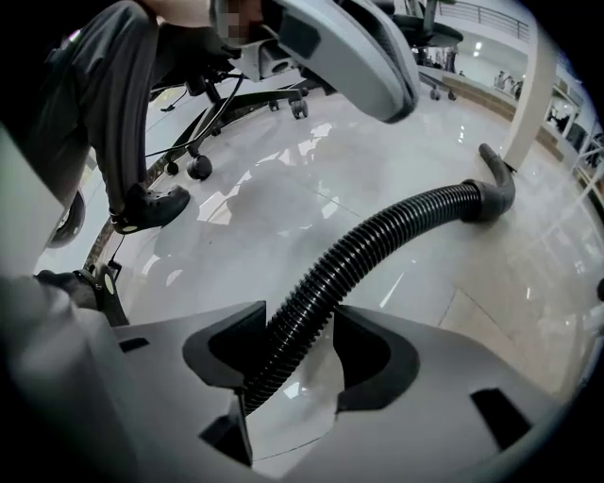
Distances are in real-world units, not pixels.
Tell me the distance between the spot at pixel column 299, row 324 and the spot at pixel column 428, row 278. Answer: Approximately 13.7cm
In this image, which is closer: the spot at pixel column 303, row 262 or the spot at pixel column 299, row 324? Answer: The spot at pixel column 299, row 324
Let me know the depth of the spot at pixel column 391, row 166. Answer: Approximately 20.4cm
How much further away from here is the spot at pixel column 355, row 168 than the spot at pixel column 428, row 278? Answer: Approximately 10.6cm
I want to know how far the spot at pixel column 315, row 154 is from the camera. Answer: Approximately 26.8cm
